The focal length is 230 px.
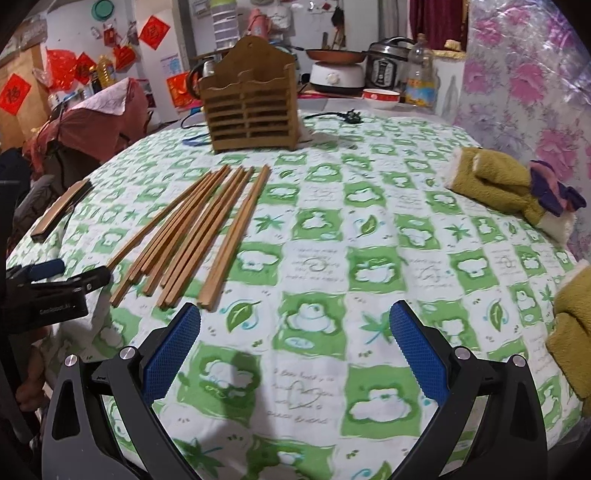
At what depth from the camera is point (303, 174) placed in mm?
277

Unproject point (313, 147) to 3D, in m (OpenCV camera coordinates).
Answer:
(0.028, -0.144, 0.342)

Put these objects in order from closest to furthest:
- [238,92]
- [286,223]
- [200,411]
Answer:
[200,411], [286,223], [238,92]

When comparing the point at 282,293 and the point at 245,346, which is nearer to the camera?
the point at 245,346

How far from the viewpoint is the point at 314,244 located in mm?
188

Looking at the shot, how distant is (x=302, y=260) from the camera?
0.578 ft

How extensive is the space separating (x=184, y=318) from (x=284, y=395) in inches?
2.59

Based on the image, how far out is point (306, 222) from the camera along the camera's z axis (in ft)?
0.688

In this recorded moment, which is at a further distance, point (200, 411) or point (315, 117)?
point (315, 117)

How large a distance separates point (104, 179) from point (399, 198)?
1.775 ft

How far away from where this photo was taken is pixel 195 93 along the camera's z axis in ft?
2.972

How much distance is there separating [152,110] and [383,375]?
10.287 feet

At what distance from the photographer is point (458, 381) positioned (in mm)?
49

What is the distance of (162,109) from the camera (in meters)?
2.109

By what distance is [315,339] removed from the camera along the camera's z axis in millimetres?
129

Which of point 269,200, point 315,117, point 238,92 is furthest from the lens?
point 315,117

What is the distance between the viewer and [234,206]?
24.0 centimetres

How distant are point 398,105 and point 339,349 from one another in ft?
2.481

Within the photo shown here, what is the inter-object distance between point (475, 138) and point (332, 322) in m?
0.707

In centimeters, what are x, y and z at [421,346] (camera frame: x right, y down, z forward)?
(4.9, 4.2, 7.5)

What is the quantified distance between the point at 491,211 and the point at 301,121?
0.339m

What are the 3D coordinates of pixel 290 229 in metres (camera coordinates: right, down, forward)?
(-0.004, -0.009, 0.203)

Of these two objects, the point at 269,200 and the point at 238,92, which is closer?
the point at 269,200
